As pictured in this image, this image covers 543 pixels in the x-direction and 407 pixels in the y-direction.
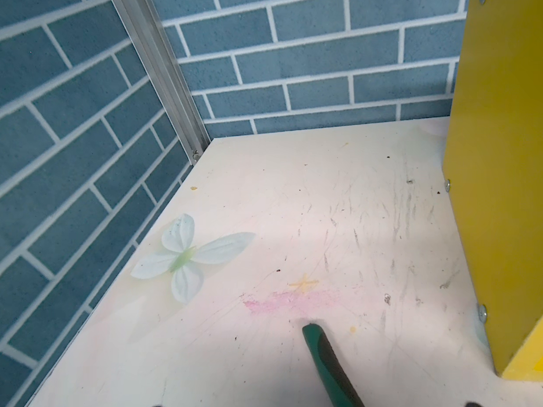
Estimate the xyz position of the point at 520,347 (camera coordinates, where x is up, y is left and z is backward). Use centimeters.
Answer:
(-6.3, -11.9, -11.9)

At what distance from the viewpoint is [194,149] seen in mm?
512

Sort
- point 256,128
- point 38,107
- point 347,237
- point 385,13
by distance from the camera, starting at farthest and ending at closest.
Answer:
point 256,128 > point 385,13 > point 38,107 > point 347,237

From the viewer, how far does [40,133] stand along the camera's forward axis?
317mm

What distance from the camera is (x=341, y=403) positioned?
0.14 m

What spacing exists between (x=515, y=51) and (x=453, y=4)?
25.0cm

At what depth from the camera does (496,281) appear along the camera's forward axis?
0.15m

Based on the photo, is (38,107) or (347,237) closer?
(347,237)

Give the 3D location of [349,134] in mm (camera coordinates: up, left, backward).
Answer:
(80, -102, -383)

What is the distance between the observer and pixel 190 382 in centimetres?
19.6

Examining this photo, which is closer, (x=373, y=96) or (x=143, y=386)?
(x=143, y=386)

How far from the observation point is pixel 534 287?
110 millimetres

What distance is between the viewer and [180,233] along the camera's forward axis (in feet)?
1.06

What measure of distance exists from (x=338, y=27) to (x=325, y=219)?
0.765ft

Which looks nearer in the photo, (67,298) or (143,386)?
(143,386)

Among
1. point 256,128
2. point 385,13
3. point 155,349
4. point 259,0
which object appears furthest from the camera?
point 256,128

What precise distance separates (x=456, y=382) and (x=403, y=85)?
347 mm

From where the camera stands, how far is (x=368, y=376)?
0.16m

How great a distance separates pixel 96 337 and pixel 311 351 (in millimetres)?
184

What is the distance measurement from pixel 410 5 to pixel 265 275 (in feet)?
1.05

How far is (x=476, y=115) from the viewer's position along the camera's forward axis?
0.608 ft

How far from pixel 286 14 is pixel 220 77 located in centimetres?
12.5

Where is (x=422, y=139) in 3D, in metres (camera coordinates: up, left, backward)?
(0.068, -0.177, -0.336)
